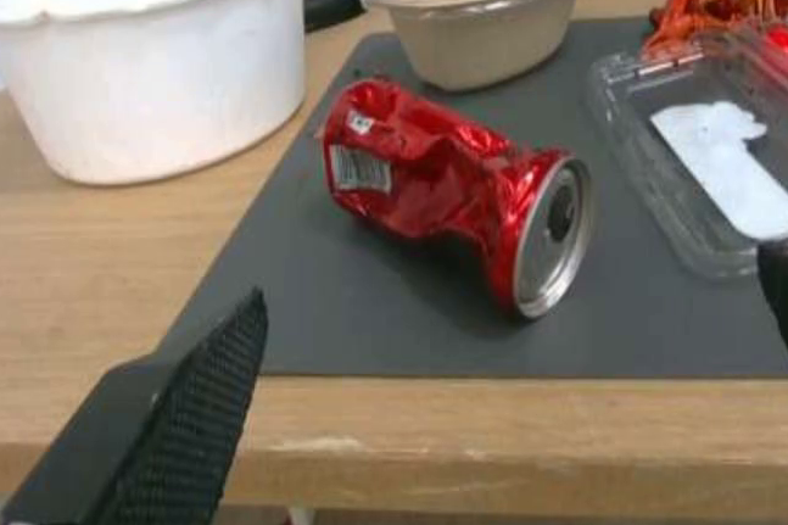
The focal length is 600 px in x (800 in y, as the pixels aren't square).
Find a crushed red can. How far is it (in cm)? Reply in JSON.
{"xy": [447, 185], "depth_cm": 25.3}
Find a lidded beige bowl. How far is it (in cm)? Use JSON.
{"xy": [484, 15], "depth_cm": 39.2}
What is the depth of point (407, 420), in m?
0.208
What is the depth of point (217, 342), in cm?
9.9
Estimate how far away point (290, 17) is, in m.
0.405
